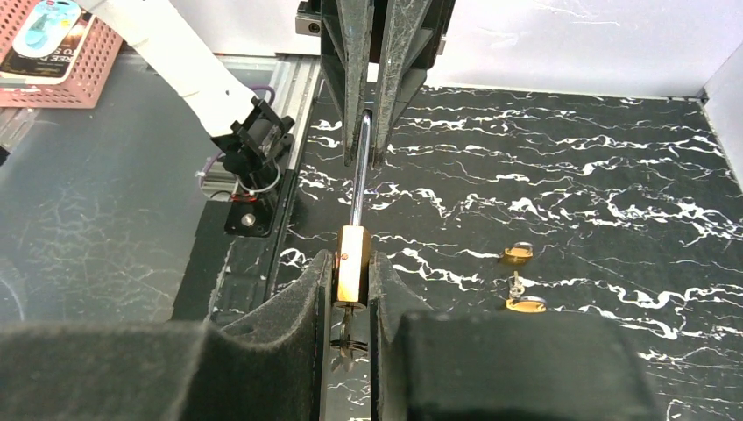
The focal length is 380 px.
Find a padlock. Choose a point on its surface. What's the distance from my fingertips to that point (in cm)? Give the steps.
Where the fingertips would meet: pixel (352, 259), depth ≈ 14.9 cm
Padlock: pixel (517, 254), depth ≈ 50.7 cm
Ahead = object depth − fingertip depth = 50.7 − 14.9 = 35.8 cm
Right of the fingertips ≈ 20.2 cm
Down from the fingertips ≈ 3.6 cm
Distance = √(ahead² + right² + down²) = √(35.8² + 20.2² + 3.6²) = 41.3 cm
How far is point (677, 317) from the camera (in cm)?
49.3
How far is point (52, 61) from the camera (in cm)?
68.6
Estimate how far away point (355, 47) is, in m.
0.15
